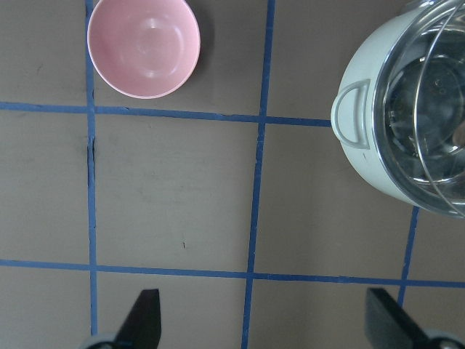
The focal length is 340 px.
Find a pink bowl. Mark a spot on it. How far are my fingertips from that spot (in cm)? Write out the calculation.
Where the fingertips would meet: pixel (260, 296), depth ~ 16.0 cm
Pink bowl: pixel (144, 41), depth ~ 44.5 cm
Forward = object depth - fingertip depth = 44.5 - 16.0 = 28.5 cm
Right of the fingertips ~ -13.3 cm
Down from the fingertips ~ -23.4 cm
Total distance = sqrt(forward**2 + right**2 + down**2) = sqrt(28.5**2 + (-13.3)**2 + (-23.4)**2) = 39.2 cm
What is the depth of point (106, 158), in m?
0.48
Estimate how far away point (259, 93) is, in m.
0.47
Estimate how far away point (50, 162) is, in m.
0.48
